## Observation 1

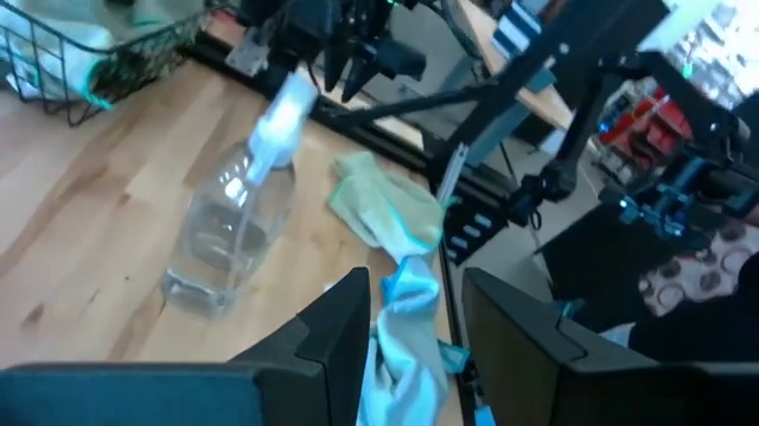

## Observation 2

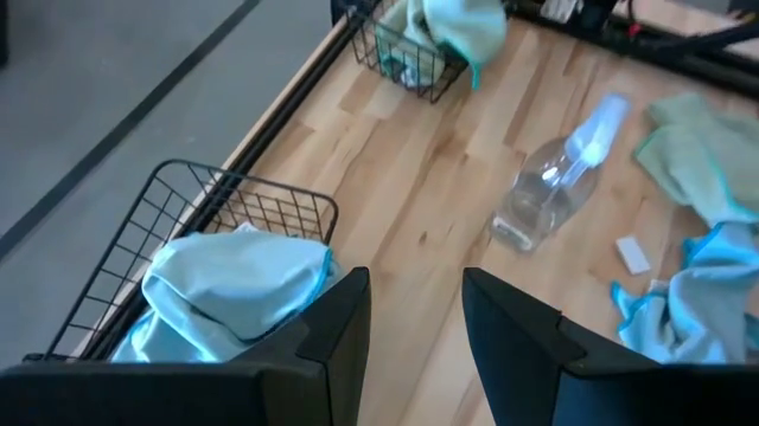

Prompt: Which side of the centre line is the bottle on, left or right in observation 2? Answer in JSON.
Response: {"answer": "right"}

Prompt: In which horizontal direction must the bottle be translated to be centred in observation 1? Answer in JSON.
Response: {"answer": "right"}

